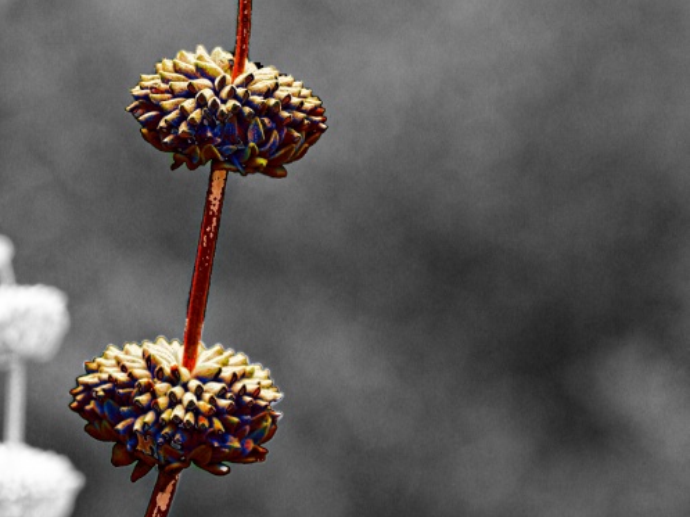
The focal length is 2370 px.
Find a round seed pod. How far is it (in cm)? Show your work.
Pixel: (176, 406)
Edges: (72, 395), (279, 416)
Apparent size = √((279 − 72)² + (416 − 395)²) = 208 px
Real size ≈ 3.9 cm
Depth = focal length × real size ÷ apparent size = 2370 × 3.9 ÷ 208 = 44.4 cm
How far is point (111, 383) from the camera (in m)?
0.454
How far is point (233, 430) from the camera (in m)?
0.446
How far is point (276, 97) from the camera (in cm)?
45.2
